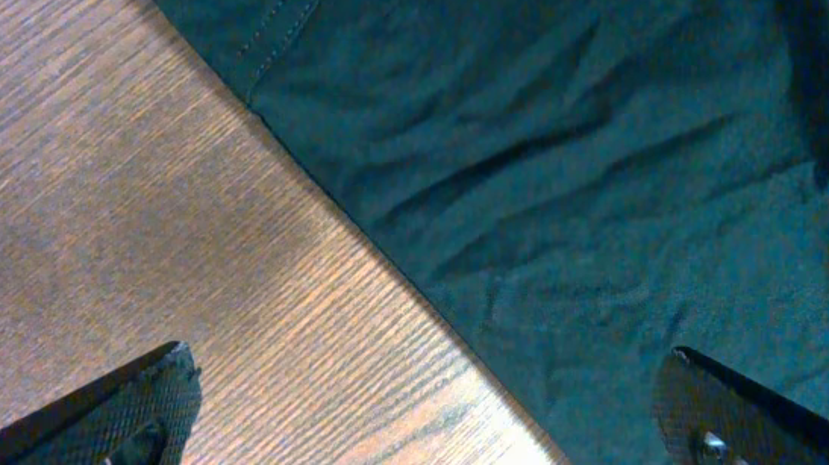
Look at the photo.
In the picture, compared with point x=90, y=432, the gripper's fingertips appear higher.
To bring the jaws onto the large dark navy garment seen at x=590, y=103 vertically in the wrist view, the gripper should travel 1.9 cm up.
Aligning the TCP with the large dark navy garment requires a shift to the right.
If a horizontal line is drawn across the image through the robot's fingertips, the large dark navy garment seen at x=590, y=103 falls above it.
